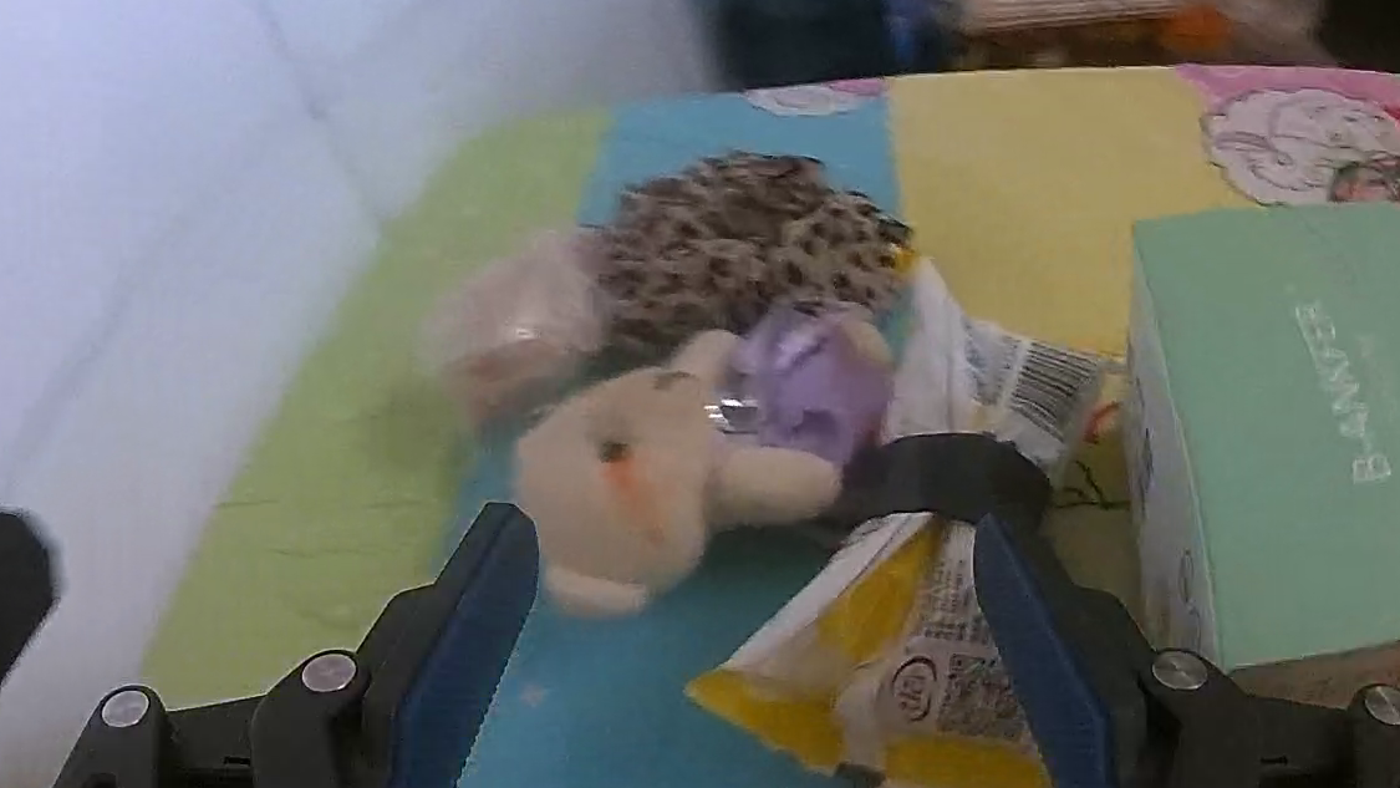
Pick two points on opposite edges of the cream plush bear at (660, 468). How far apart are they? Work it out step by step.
Physical span: about 4.2 cm
Edges: (613, 379), (704, 550)
Span in the image = sqrt((704 - 613)^2 + (550 - 379)^2) = 194 px
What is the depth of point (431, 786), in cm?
6.6
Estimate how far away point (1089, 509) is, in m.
0.160
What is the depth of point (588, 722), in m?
0.151
